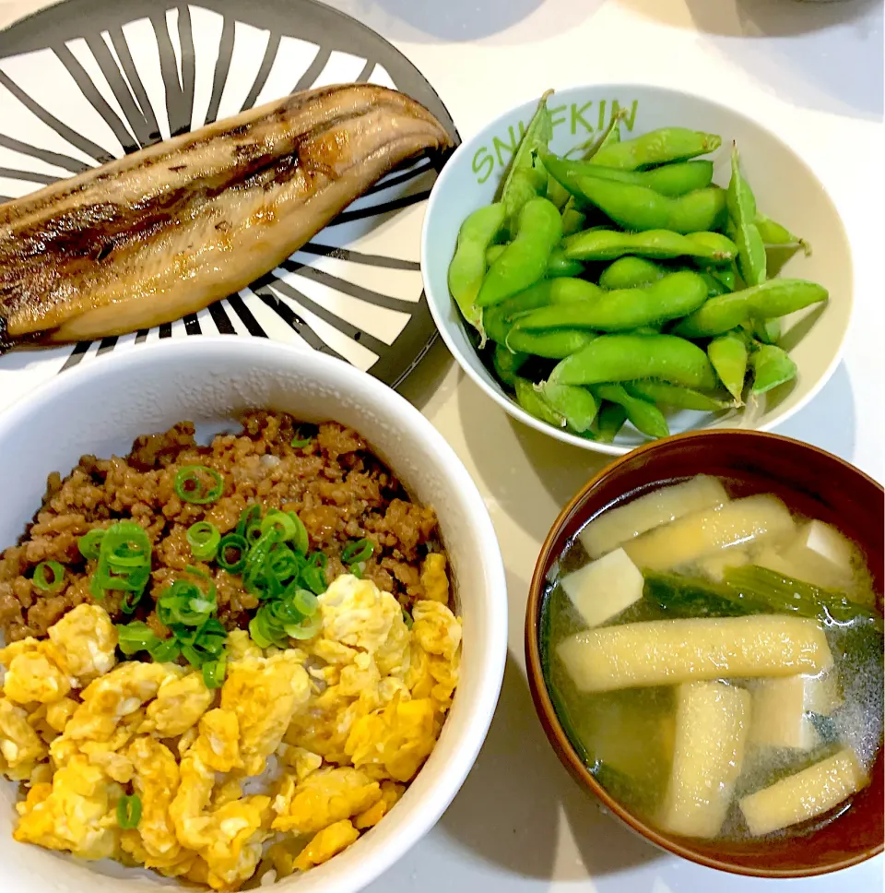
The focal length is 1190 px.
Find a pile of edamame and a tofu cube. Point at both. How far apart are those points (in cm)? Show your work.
Pile of edamame: at (625, 282), depth ≈ 35.2 cm
Tofu cube: at (604, 587), depth ≈ 32.8 cm
Gap in the image plane ≈ 8.7 cm
Depth gap = 35.2 - 32.8 = 2.4 cm
Total distance = √(gap in the image plane² + depth gap²) = √(8.7² + 2.4²) = 9.0 cm
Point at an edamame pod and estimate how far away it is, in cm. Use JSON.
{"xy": [624, 307], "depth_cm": 34.2}
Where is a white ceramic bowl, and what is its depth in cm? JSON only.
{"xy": [650, 113], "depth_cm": 37.2}
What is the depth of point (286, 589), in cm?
29.5
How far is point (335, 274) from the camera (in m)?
0.376
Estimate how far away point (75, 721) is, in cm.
28.4
